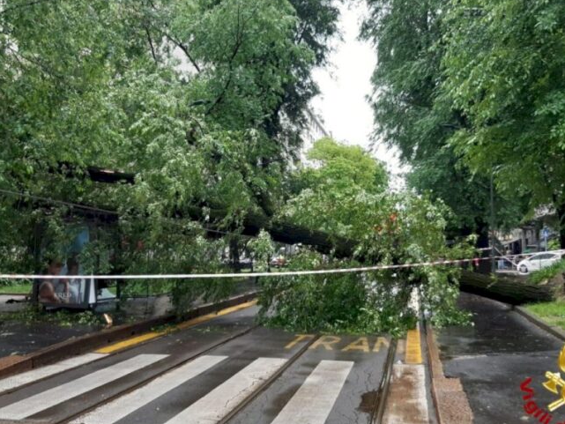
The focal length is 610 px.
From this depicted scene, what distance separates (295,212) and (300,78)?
14.8m

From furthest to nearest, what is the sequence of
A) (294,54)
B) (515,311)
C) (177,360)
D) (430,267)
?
(294,54), (515,311), (430,267), (177,360)

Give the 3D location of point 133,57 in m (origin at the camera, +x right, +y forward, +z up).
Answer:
(-4.59, 18.74, 4.76)

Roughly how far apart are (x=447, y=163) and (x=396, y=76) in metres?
4.10

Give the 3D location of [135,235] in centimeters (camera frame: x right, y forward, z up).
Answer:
(-324, 1340, -52)

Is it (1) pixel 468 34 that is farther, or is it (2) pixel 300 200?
(2) pixel 300 200

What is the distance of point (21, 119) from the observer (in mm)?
11527

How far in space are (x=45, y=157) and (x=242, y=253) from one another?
5.10m

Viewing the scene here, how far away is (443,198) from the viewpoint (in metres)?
23.5

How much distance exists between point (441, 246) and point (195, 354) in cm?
619

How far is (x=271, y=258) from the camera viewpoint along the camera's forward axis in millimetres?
13562

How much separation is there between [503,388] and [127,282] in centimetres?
933

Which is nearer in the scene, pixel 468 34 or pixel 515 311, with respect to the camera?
pixel 468 34

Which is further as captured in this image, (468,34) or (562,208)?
(562,208)

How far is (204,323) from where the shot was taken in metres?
14.6

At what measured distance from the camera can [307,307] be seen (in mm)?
13081

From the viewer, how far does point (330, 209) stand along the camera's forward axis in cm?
1414

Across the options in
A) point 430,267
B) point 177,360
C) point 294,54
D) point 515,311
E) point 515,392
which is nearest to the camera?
point 515,392

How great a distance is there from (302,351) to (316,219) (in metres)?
4.13

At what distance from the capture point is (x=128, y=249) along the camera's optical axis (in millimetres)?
13589

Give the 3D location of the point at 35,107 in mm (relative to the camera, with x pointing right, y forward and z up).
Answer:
(-4993, 12260, 2104)

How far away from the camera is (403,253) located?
13310mm

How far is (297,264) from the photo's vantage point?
44.0 feet
